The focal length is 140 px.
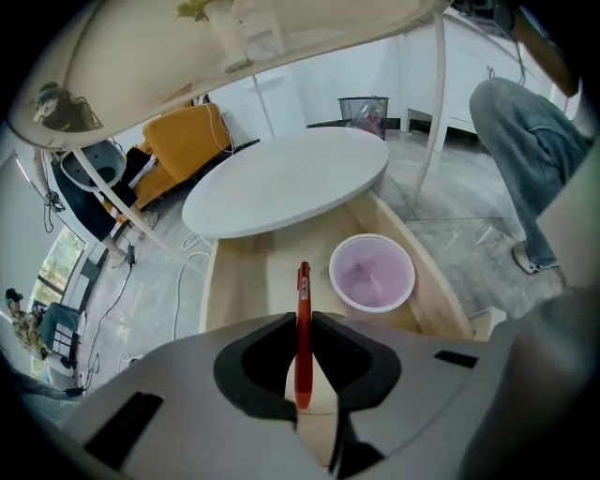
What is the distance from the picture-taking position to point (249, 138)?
39.95 inches

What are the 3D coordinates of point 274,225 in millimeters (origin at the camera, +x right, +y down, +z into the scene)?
(-29, -17, 142)

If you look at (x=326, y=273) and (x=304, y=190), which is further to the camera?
(x=326, y=273)

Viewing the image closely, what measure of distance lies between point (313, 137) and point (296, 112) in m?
0.600

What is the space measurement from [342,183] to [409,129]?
1.313 metres

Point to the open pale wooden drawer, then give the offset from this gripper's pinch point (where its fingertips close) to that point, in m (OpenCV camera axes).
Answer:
(230, 281), offset (-0.104, 0.000, 0.063)

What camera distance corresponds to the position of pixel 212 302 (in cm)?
13.6

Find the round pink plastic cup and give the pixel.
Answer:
[372,272]

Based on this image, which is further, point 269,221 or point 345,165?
point 345,165

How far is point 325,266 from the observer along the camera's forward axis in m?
0.212

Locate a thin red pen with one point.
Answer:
(303,291)

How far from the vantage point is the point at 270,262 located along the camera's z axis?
0.763 feet

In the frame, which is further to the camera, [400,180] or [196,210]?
[400,180]

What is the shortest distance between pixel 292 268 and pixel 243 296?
8.3cm

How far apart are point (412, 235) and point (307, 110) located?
3.965 ft

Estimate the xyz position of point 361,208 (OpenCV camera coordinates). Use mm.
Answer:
(97, -55, 220)

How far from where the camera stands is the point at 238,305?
16.8 centimetres

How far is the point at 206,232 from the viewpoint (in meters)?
0.162

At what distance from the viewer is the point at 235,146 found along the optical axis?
3.487ft

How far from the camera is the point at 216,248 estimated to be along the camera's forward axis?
176mm
